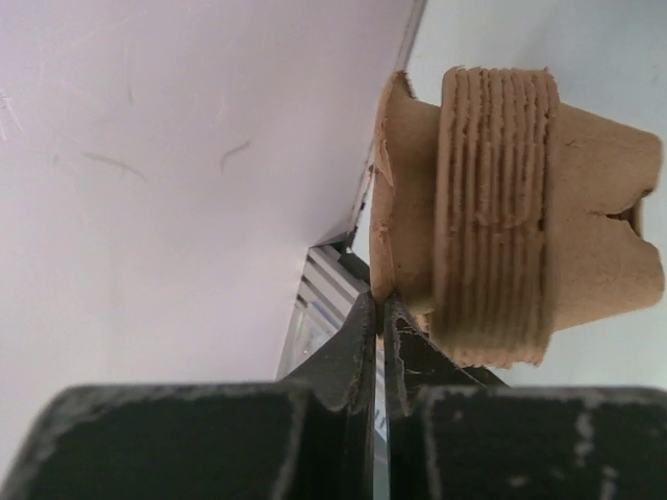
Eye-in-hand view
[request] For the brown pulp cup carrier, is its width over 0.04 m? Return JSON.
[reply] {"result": true}
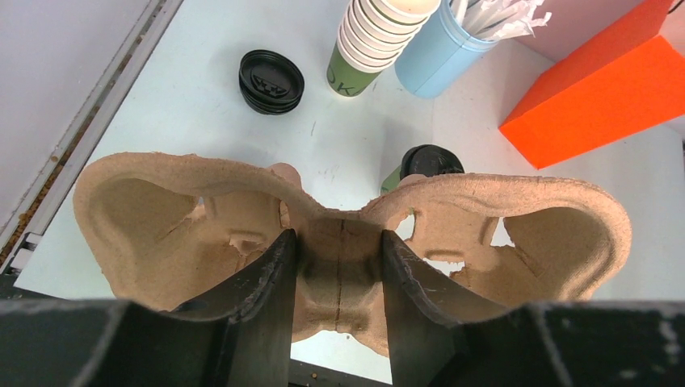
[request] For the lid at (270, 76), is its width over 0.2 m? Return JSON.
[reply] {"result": false}
